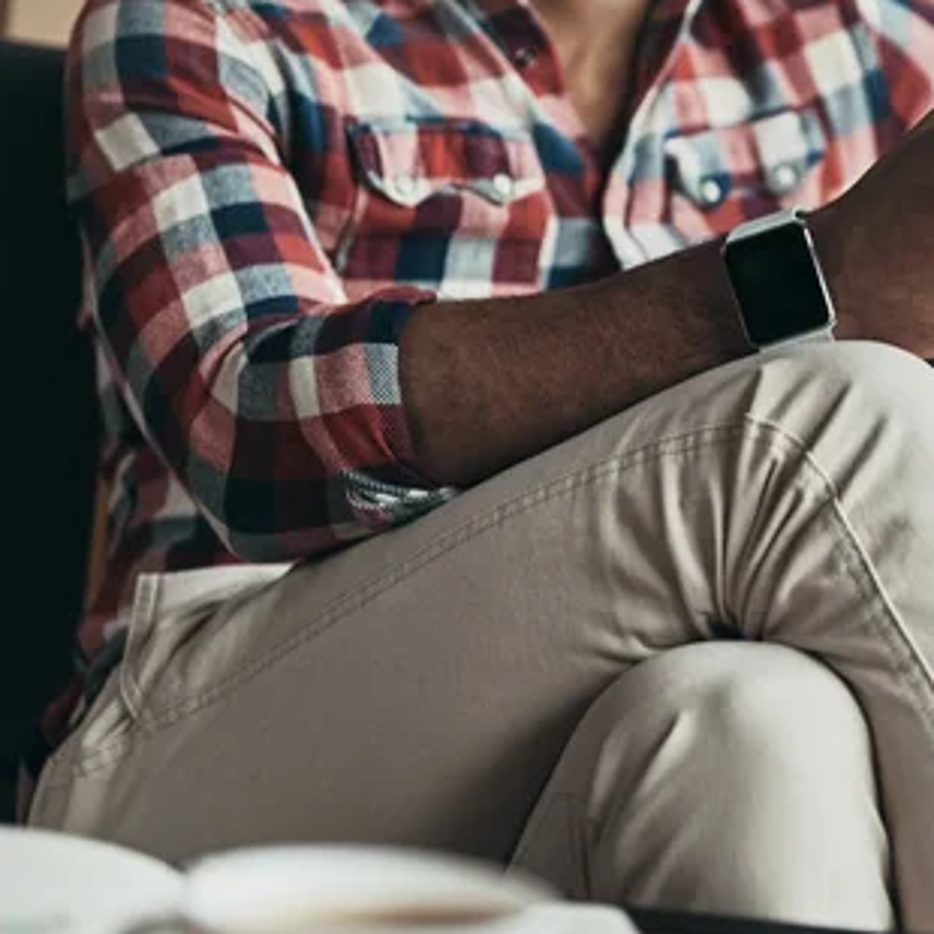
What depth does the camera see the smartwatch at?
Answer: About 143 cm.
Find the difference in distance from the camera, the red and blue checkered shirt located at (480, 182) versus the point at (573, 522).
Answer: About 31 cm.
The red and blue checkered shirt located at (480, 182) is how far from the smartwatch located at (778, 281)?
Answer: About 25 cm.
Does the point at (49, 616) lie beyond 83 cm of the camera? Reply YES or NO.
Answer: YES.
Report the point-to-point distance between the point at (49, 616) and the point at (573, 522).
Answer: About 42 cm.
The point at (495, 751) — depth?
Answer: About 135 cm.
For this image, determine the depth of the point at (634, 712).
Answer: About 126 cm.
